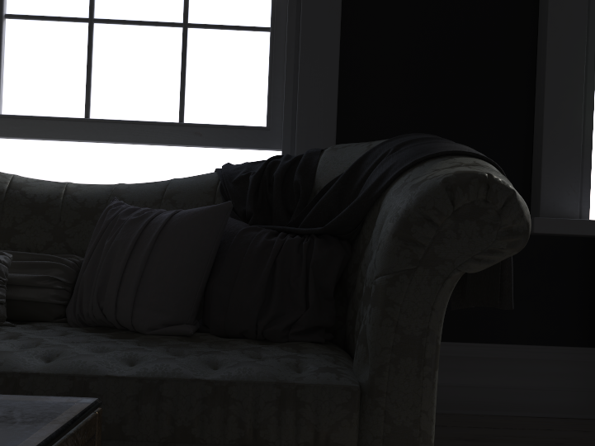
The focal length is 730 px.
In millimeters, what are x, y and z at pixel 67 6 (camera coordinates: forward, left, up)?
(3407, 1050, 987)

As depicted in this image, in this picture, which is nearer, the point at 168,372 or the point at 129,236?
the point at 168,372

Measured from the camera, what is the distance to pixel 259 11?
341 centimetres

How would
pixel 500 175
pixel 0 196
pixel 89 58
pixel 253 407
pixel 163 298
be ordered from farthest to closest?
pixel 89 58 → pixel 0 196 → pixel 163 298 → pixel 500 175 → pixel 253 407

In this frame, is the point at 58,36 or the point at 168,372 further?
the point at 58,36

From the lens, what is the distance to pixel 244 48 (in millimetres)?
3400

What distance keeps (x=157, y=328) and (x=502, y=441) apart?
150 centimetres

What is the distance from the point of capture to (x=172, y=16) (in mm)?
3404

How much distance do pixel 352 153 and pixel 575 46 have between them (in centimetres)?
142

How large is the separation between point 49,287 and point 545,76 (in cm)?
229

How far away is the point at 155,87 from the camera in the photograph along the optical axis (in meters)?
3.39

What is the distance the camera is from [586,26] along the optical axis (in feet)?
10.8

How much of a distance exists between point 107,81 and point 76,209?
878mm

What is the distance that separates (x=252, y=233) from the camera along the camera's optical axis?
2.43 meters

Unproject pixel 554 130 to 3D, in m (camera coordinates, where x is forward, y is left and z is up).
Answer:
(3.28, -1.16, 0.42)

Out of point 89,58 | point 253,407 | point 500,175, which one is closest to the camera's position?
point 253,407

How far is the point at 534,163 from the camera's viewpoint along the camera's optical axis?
338cm

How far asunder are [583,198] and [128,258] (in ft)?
6.84

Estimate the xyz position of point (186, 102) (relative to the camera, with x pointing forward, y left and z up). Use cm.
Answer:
(339, 51, 55)

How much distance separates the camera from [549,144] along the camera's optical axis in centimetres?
328

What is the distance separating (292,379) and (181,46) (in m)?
2.08

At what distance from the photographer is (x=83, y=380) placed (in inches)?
68.6

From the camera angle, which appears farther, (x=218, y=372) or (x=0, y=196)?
(x=0, y=196)
